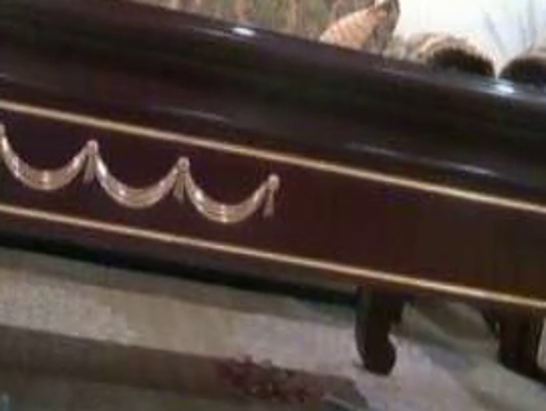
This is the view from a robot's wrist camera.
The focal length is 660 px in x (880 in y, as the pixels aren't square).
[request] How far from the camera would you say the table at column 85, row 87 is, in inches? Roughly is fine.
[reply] It's 28 in away.
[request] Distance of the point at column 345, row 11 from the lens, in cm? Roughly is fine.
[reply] 255 cm, roughly.
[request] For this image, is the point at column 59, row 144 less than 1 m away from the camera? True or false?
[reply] true
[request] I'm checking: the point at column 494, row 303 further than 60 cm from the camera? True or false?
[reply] true
